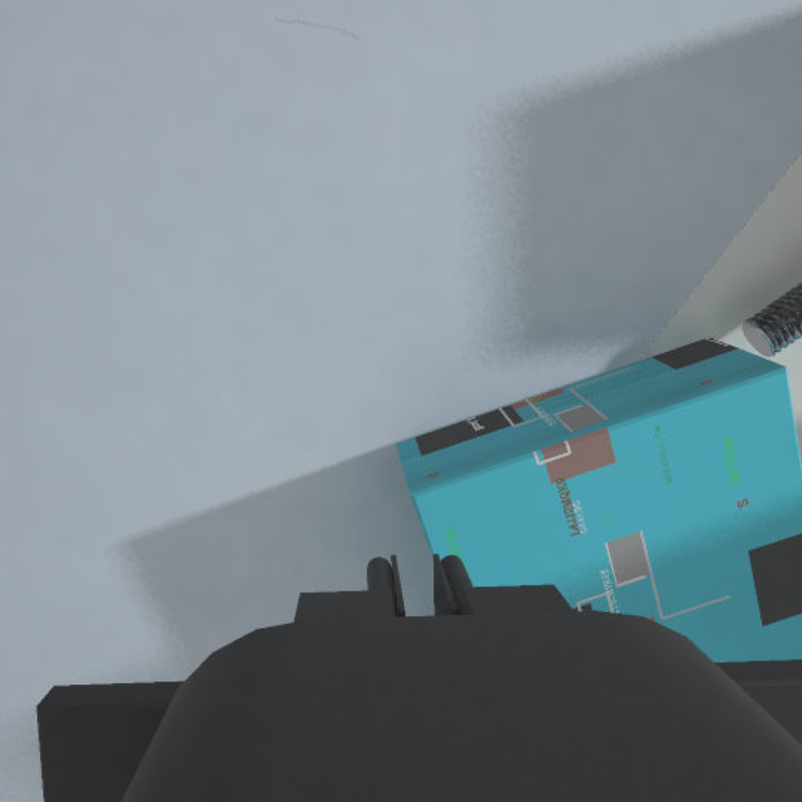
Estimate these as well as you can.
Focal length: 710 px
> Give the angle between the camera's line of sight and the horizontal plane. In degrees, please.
72
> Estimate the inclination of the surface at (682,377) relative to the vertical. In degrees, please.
0
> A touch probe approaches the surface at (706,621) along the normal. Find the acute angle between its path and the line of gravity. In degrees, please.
0
